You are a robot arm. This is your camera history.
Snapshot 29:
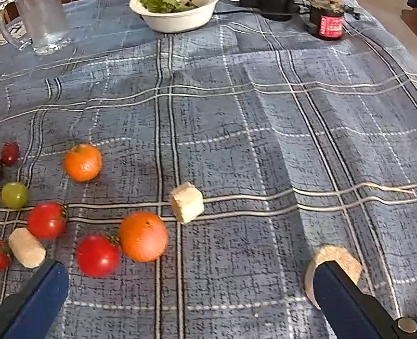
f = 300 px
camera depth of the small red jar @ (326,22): 39 centimeters
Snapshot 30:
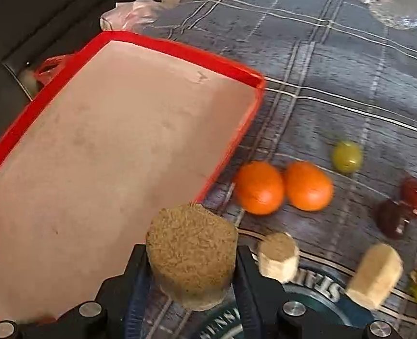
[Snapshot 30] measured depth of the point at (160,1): 89 centimeters
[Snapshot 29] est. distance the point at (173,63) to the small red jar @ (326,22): 25 centimeters
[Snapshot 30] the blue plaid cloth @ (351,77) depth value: 26 centimeters
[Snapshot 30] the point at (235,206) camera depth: 22 centimeters
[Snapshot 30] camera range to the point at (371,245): 18 centimeters
